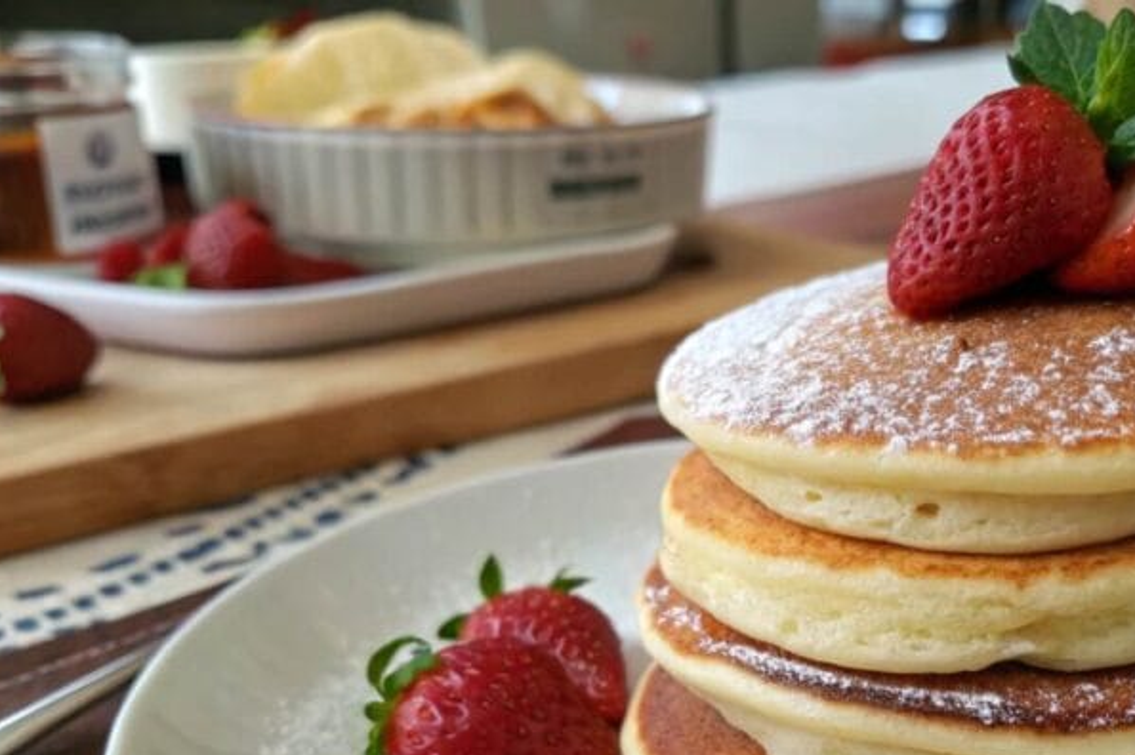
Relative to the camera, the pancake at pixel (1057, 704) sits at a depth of 0.319 m.
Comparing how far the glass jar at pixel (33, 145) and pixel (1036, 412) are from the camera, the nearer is pixel (1036, 412).
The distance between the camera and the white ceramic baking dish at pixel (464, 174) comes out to 0.606 m.
